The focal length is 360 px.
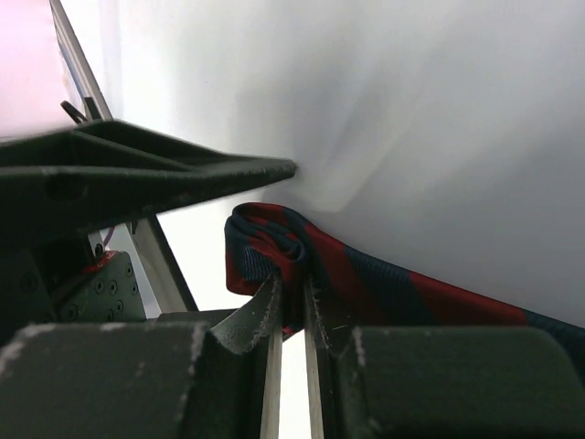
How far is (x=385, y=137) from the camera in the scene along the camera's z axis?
11.3cm

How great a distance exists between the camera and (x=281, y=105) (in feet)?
0.502

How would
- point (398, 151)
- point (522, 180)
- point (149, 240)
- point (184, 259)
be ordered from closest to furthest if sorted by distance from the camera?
point (522, 180)
point (398, 151)
point (184, 259)
point (149, 240)

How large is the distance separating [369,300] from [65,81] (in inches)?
26.58

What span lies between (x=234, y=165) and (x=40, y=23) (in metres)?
0.687

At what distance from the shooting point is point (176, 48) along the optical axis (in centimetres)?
22.2

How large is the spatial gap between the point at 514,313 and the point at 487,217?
2.5cm

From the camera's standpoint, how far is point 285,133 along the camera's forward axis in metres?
0.156

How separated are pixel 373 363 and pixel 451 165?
0.078 m

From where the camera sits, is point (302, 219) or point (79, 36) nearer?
point (302, 219)

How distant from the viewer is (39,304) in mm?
112

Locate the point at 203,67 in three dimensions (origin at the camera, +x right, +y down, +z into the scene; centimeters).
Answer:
(-5.0, -9.1, 20.0)

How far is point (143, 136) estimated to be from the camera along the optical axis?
146mm

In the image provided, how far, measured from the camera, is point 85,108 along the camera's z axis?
1.533 ft

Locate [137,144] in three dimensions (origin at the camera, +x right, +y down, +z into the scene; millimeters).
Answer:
(-63, -34, 145)

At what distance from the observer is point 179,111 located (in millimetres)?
243

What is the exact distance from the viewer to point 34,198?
0.304 feet

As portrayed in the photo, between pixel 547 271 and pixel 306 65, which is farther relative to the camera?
pixel 306 65

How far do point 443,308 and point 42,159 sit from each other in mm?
131

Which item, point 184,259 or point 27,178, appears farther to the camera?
point 184,259

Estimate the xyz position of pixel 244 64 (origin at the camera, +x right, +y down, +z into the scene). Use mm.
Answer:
(-22, -77, 167)

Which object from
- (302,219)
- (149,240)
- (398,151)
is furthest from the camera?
(149,240)
